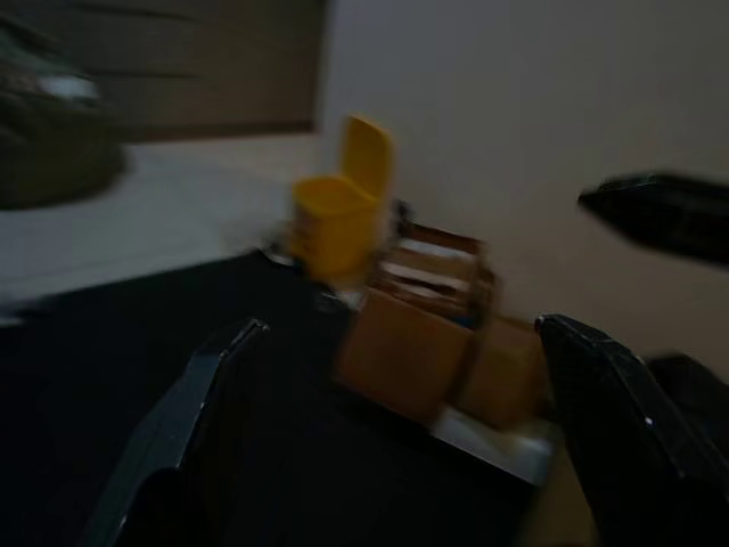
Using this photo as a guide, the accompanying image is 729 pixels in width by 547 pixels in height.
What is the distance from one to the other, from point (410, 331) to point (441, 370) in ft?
0.321

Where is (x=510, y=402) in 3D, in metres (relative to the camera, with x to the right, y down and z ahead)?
(0.265, 0.244, 0.860)

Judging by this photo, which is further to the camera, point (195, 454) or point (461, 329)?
point (461, 329)

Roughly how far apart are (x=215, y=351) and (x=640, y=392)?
7.6cm

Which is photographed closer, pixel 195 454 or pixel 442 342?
pixel 195 454

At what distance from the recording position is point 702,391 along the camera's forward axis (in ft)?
2.364

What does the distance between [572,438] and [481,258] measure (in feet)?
3.089

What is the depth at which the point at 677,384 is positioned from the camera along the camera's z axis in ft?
2.384

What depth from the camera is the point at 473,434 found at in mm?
902

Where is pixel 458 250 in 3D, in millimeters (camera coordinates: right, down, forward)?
(194, -47, 999)

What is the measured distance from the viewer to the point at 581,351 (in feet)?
0.301

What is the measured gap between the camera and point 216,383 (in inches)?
3.13

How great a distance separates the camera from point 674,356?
0.752m

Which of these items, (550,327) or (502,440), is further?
(502,440)

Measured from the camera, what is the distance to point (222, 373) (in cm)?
8.2

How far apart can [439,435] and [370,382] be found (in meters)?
0.174

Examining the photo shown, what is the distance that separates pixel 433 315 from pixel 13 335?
34.11 inches

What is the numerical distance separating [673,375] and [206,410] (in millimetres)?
851

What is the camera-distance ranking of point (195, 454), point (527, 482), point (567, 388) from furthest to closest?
point (527, 482) → point (567, 388) → point (195, 454)

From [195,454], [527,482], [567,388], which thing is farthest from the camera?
[527,482]

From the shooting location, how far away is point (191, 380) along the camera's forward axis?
81mm

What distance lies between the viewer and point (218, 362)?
84 millimetres

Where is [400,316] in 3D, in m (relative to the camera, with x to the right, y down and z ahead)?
(0.064, 0.088, 0.923)
